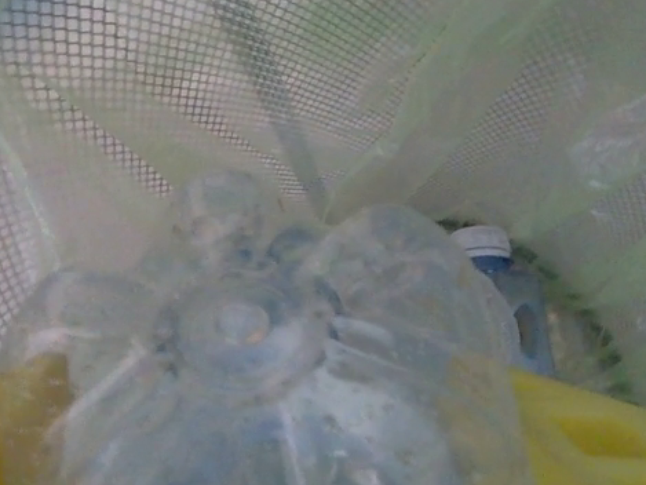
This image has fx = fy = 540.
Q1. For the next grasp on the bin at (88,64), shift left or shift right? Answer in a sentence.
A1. For alignment with the bin at (88,64), the direction of travel is left.

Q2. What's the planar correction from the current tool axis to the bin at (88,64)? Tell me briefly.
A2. It's 0.045m left and 0.037m up in the gripper's frame.

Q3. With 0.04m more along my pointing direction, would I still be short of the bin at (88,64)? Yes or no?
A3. yes

